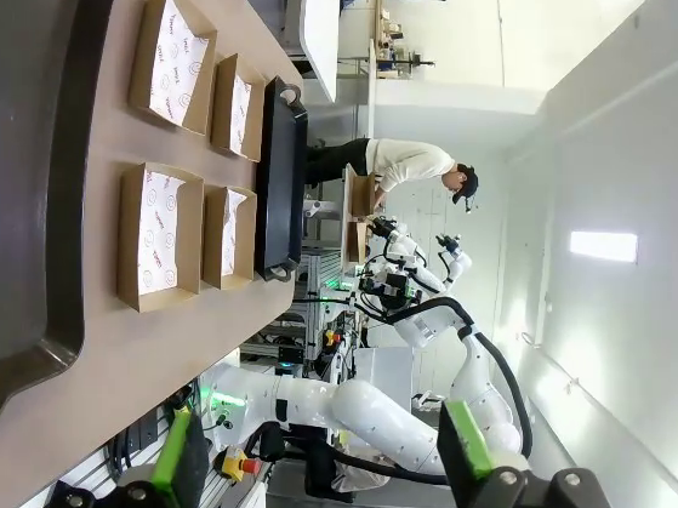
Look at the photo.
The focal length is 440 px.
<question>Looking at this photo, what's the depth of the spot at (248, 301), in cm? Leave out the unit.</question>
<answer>81.9</answer>
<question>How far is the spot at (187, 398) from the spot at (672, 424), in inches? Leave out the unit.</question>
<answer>92.0</answer>
